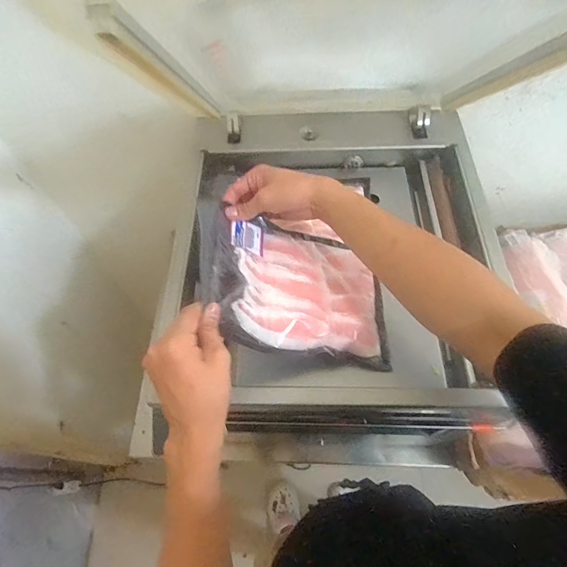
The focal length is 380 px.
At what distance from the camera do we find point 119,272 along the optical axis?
47.88 inches

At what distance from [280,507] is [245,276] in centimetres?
122.7

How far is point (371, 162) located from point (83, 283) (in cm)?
89.1

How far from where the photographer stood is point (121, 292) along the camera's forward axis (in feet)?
4.09

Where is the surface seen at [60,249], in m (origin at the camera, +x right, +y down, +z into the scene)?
(-0.615, -0.093, 1.013)

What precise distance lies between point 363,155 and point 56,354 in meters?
0.98

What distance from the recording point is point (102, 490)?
143.7cm

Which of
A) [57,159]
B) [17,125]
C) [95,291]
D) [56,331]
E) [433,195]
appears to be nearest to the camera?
[433,195]

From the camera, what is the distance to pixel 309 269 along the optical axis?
0.53 meters

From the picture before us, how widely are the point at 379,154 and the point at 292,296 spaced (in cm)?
34.6

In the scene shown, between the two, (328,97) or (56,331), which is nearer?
(328,97)

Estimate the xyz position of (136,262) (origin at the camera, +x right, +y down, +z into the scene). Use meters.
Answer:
(-0.495, -0.068, 1.247)

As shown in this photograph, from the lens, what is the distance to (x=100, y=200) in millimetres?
1045

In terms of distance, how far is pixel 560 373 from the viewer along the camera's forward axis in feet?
1.07

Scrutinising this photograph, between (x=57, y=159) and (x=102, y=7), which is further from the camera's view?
(x=57, y=159)

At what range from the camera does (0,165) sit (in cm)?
81.4

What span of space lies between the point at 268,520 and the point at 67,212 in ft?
4.10

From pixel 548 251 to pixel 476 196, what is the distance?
1.283ft

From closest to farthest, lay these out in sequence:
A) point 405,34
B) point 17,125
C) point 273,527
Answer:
1. point 405,34
2. point 17,125
3. point 273,527

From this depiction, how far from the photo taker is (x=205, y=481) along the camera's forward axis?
35.5 cm

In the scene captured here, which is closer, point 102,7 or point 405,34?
point 102,7

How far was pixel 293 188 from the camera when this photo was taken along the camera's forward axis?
0.48 metres

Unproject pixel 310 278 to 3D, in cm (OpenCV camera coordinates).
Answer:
(3.6, -0.5, 52.2)
